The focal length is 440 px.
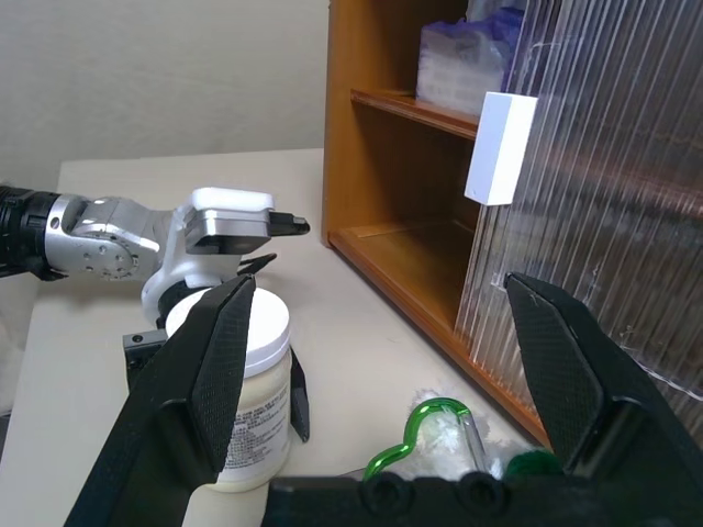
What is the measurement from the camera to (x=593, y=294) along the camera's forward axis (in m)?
0.214

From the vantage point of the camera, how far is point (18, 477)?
0.749 ft

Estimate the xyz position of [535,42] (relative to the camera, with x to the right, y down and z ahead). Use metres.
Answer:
(0.096, -0.109, 0.213)

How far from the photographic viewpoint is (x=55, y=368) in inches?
11.68

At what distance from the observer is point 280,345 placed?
205mm

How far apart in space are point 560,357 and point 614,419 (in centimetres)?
1.5

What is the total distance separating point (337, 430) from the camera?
276 mm

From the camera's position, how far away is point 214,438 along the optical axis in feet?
0.251

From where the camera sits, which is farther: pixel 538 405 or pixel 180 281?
pixel 180 281

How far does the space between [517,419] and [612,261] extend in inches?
4.93

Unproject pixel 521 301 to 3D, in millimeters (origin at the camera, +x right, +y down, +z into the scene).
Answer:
(42, 10, 102)

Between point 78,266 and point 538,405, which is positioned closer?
point 538,405

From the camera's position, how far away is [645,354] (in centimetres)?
19.8

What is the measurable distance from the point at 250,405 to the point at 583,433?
158 mm

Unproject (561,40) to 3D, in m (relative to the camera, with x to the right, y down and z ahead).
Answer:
(0.103, -0.104, 0.201)

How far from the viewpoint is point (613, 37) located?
0.182 m

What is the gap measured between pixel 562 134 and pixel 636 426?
0.589ft

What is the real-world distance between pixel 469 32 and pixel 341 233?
0.214 metres

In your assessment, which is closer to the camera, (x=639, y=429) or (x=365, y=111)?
(x=639, y=429)

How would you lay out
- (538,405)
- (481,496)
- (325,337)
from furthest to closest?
(325,337)
(538,405)
(481,496)

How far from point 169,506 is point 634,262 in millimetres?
207

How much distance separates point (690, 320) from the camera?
7.05 inches

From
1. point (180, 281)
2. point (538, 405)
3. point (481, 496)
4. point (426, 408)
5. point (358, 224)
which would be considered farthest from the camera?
point (358, 224)
